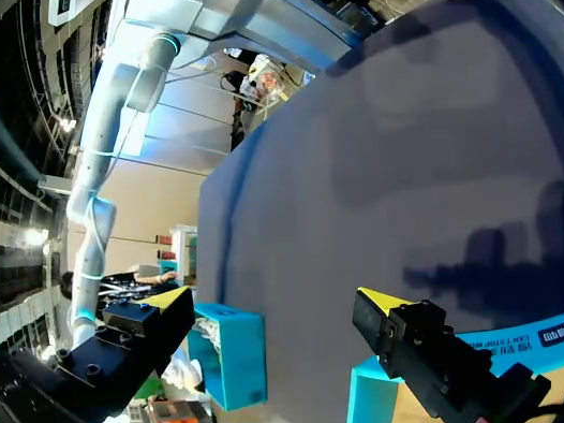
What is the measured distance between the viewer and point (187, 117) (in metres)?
2.363

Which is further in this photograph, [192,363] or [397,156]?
[192,363]

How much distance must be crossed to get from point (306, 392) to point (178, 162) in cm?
239.1

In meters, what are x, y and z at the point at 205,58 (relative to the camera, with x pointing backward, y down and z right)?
(-2.453, -2.084, -1.032)

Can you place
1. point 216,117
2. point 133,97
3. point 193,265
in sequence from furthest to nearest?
point 216,117, point 193,265, point 133,97

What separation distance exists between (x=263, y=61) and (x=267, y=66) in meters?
0.106

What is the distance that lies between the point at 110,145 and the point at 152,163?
186.6 centimetres

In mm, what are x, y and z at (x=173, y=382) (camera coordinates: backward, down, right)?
(-468, 508, -314)

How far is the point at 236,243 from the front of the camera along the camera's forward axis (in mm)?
802

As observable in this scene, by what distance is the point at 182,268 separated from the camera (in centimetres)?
180.1

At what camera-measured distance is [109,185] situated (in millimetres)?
1771

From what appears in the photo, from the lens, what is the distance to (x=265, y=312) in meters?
0.604

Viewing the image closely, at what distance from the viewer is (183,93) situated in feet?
7.716

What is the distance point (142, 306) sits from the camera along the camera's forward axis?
71mm

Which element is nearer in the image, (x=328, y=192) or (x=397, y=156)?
(x=397, y=156)

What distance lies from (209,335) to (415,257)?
27.09 inches

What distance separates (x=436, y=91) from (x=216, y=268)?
961 mm

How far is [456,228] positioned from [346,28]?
90.5 centimetres

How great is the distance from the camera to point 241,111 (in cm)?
278.4

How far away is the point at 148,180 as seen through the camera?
2029 mm

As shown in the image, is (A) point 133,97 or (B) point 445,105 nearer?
(B) point 445,105

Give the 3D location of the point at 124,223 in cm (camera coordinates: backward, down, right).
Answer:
(-185.6, 13.2, -155.2)

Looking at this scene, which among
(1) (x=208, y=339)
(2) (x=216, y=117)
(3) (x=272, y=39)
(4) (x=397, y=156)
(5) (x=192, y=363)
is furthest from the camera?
(2) (x=216, y=117)
